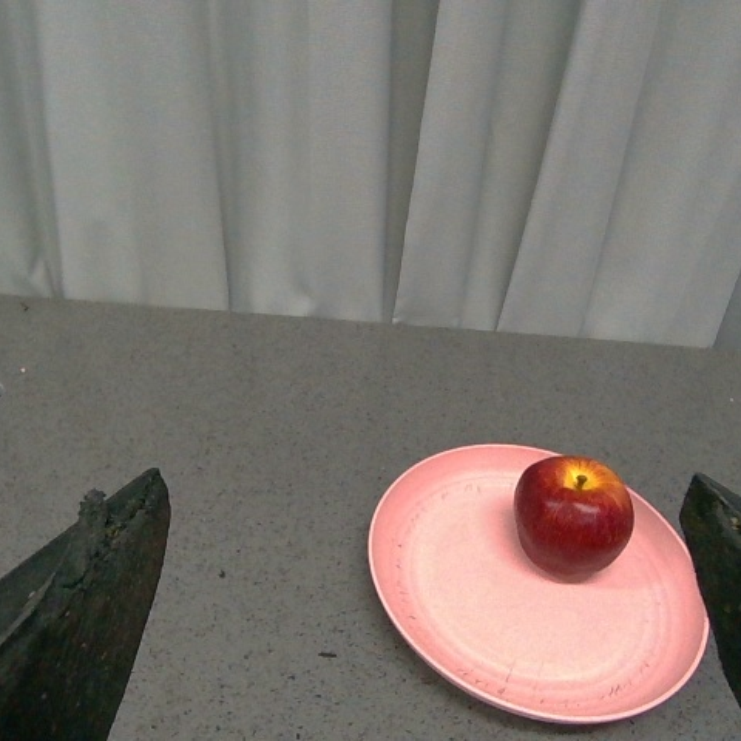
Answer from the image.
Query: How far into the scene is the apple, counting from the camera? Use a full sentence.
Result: The camera is separated from the apple by 39.6 centimeters.
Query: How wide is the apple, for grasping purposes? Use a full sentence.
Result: A grasp on the apple requires a jaw opening of about 7.5 centimeters.
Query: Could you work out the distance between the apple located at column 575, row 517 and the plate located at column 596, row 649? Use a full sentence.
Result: A straight line from the apple located at column 575, row 517 to the plate located at column 596, row 649 would be 8.3 centimeters long.
